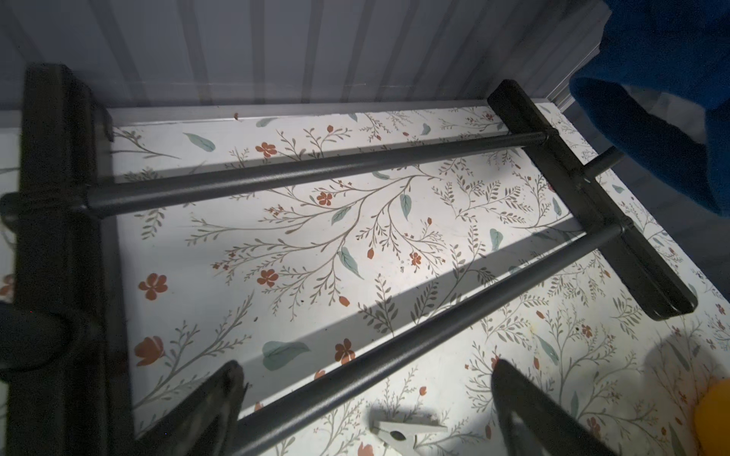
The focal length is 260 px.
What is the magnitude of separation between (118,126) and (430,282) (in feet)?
1.012

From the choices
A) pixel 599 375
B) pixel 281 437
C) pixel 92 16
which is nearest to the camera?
pixel 281 437

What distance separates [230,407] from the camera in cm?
8.7

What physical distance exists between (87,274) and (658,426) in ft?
1.634

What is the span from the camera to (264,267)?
0.207m

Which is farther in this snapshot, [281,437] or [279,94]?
[279,94]

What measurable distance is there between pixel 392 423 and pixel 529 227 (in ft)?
0.931

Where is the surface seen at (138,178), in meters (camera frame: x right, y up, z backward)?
(-0.182, 0.037, -0.206)

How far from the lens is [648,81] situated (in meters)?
0.224

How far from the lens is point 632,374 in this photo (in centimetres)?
27.9

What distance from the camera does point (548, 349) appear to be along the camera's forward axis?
25.9 cm

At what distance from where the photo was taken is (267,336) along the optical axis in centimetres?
18.6

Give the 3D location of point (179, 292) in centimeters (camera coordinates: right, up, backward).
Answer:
(-13.1, -4.3, -18.0)

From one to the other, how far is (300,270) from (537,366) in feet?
0.792

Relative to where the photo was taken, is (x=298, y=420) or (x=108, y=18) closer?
(x=298, y=420)

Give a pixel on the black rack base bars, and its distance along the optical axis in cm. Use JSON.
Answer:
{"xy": [315, 173], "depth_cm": 22.6}

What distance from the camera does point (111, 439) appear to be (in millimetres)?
126

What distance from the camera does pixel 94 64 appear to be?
0.716 feet

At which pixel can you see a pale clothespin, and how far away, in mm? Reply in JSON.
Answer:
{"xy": [407, 432], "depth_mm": 177}
